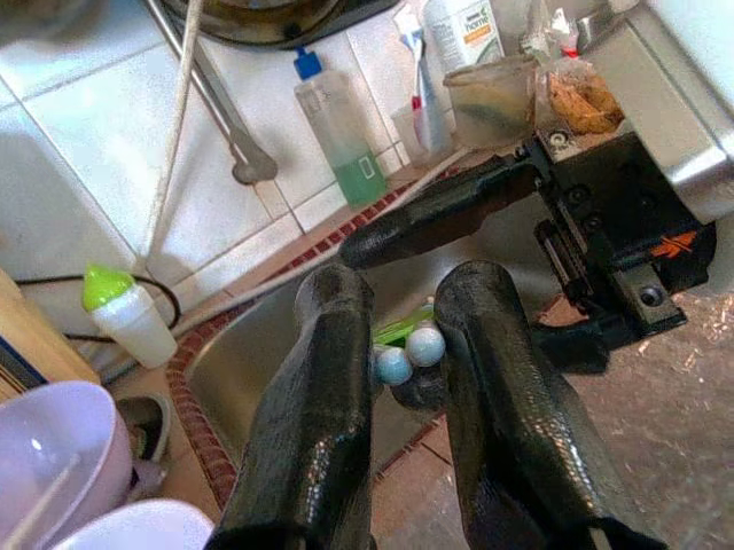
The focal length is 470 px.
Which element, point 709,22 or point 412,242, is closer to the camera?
point 709,22

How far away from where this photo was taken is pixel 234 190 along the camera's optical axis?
0.587 metres

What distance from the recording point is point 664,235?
135mm

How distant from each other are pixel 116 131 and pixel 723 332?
56.7 cm

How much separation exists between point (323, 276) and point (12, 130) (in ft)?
1.703

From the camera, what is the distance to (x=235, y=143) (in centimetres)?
51.5

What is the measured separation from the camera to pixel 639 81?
0.331 feet

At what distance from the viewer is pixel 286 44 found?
571 mm

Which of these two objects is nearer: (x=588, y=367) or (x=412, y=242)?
(x=588, y=367)

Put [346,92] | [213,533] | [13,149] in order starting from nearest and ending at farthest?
[213,533] < [13,149] < [346,92]

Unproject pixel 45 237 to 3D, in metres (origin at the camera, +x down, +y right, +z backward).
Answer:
(-0.040, -0.342, -0.487)

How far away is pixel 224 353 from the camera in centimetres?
49.8

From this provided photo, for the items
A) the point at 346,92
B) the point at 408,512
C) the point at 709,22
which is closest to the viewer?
the point at 709,22

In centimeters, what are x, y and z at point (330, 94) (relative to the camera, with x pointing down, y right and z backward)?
(-22.8, -4.7, -58.1)

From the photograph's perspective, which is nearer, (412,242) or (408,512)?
(412,242)

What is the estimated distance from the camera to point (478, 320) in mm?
78

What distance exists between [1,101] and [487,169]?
513 mm

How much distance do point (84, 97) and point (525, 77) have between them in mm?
500

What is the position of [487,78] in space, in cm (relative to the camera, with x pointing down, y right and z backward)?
(-23.7, 14.5, -55.3)

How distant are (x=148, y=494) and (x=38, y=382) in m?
0.162

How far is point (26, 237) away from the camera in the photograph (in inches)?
18.85

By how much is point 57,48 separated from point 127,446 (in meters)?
0.426

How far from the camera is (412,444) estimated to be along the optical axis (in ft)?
0.801
